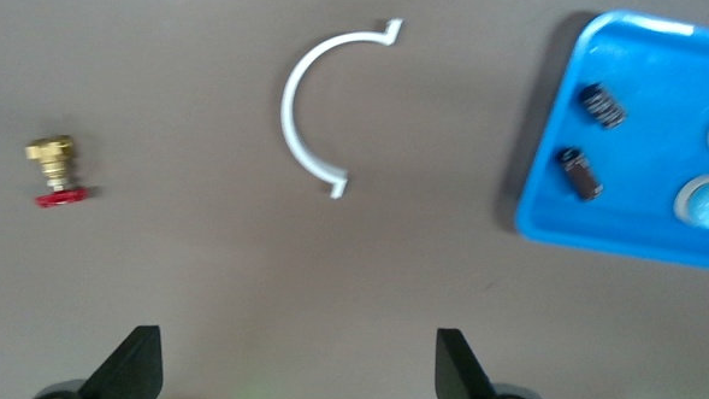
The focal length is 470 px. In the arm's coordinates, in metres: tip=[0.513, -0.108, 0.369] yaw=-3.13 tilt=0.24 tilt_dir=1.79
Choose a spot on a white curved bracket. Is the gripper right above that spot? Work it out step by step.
White curved bracket: pixel (328, 171)
Going straight down, the gripper lands at: (300, 126)
Error right in the image ≈ 0.028 m
Error up in the image ≈ -0.047 m
Image right, in the arm's axes = (cos(yaw), sin(yaw)) = (cos(-3.13), sin(-3.13)) = (-1.000, -0.012)
Image up, in the arm's axes = (-sin(yaw), cos(yaw)) = (0.012, -1.000)
Move = error right * image right + error up * image up = 0.028 * (-1.000, -0.012) + (-0.047) * (0.012, -1.000) = (-0.029, 0.047) m
Goal = tip + move = (0.513, -0.108) + (-0.029, 0.047) = (0.484, -0.061) m
Length of the move = sqrt((-0.029)^2 + 0.047^2) = 0.055 m
Lined up (within 0.02 m)? 0.055 >= 0.02, so no
